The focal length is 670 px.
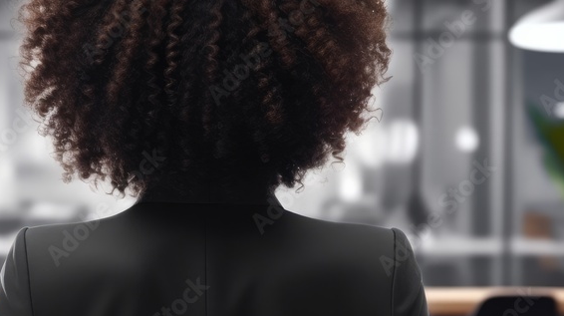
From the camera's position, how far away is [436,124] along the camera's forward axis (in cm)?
591

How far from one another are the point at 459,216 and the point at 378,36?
210 inches

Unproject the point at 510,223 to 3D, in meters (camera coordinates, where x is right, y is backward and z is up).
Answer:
(1.91, -5.95, -0.55)

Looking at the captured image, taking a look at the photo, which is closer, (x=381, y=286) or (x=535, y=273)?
(x=381, y=286)

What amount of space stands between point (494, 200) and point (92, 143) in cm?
557

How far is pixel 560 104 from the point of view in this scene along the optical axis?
5.86 meters

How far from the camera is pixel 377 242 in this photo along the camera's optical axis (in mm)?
786

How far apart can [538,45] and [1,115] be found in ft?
13.5

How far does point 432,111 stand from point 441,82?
0.27m

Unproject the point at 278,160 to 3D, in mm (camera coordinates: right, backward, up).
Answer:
(-5, -792, -3)

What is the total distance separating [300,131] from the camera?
78 cm

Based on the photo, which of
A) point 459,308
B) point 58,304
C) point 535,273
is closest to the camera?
point 58,304

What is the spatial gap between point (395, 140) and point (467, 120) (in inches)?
25.5

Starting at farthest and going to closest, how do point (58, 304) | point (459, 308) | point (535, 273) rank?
point (535, 273) > point (459, 308) > point (58, 304)

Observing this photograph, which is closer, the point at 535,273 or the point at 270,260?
the point at 270,260

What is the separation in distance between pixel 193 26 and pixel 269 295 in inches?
12.3

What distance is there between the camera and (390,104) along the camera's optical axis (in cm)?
593

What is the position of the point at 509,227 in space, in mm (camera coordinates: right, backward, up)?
(1898, -5950, -587)

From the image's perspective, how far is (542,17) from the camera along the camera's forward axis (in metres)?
3.55

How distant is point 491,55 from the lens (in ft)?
19.9

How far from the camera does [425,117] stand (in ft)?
19.4

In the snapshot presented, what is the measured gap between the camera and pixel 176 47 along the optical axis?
73cm
